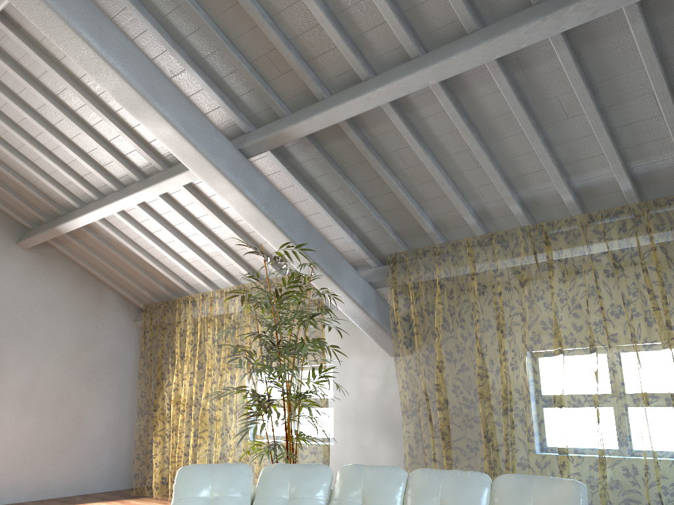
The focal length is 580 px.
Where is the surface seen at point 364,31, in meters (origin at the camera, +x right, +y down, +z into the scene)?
(0.19, -1.52, 4.00)

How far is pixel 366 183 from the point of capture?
17.2 ft

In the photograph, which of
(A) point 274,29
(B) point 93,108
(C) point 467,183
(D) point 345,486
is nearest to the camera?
(D) point 345,486

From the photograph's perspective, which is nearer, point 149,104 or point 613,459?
point 149,104

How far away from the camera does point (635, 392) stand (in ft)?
29.7

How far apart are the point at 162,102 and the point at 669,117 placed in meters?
3.55

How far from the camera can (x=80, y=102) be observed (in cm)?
546

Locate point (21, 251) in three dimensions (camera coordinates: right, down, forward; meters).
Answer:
(-4.21, -0.01, 7.78)

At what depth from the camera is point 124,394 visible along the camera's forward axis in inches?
336

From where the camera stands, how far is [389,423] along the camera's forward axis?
6.43 meters

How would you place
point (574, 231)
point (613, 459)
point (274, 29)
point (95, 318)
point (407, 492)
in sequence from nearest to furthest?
point (407, 492)
point (274, 29)
point (95, 318)
point (613, 459)
point (574, 231)

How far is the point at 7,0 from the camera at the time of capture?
392cm

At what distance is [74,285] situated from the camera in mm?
8255

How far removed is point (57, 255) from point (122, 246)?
1.30m

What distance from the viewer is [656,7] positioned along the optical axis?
3.35 m

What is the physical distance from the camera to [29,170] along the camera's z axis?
655 centimetres

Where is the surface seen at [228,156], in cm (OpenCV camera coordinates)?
(-89, -79, 482)

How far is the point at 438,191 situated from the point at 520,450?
6.91 meters

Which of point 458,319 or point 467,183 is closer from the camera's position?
point 467,183

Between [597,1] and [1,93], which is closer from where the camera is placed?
[597,1]

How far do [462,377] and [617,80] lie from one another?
8284 millimetres

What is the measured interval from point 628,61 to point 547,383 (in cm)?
769

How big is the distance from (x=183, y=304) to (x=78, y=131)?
1168 centimetres
